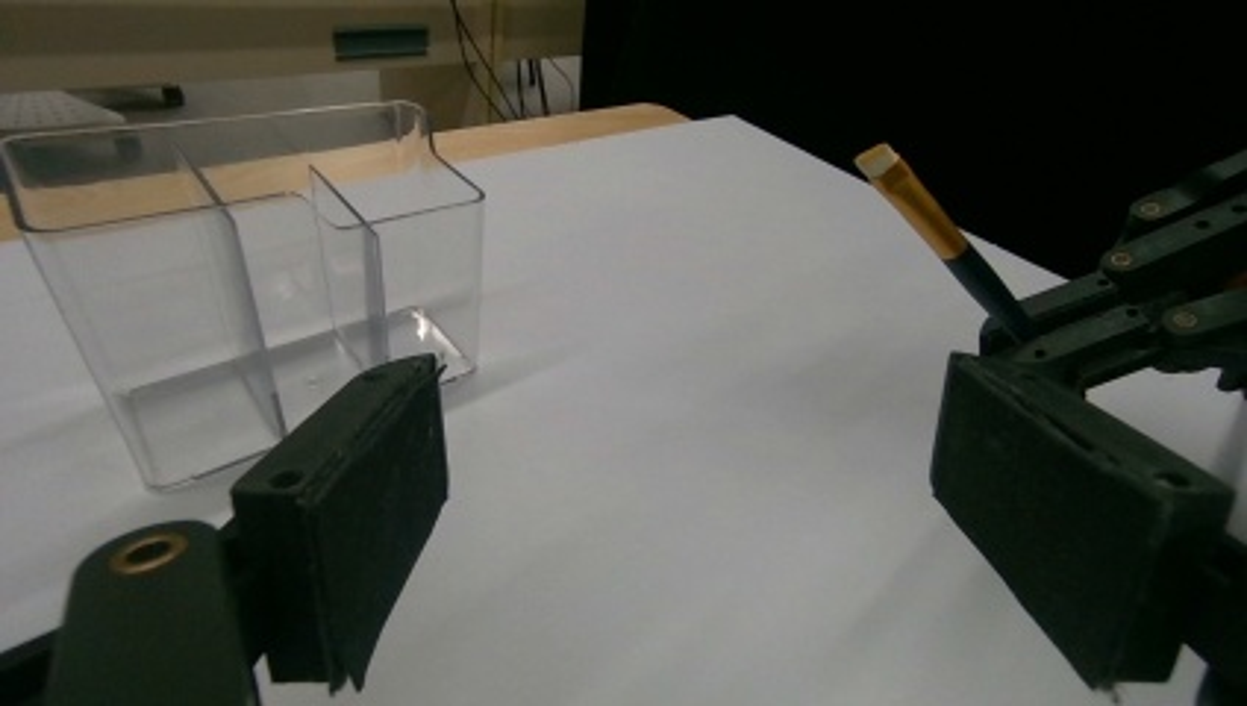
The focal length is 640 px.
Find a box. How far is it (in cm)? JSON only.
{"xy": [254, 242], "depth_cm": 18.6}
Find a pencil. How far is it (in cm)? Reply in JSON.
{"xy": [889, 172], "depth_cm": 13.6}
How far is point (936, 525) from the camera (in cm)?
26.1
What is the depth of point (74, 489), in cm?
21.1
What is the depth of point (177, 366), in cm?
19.3
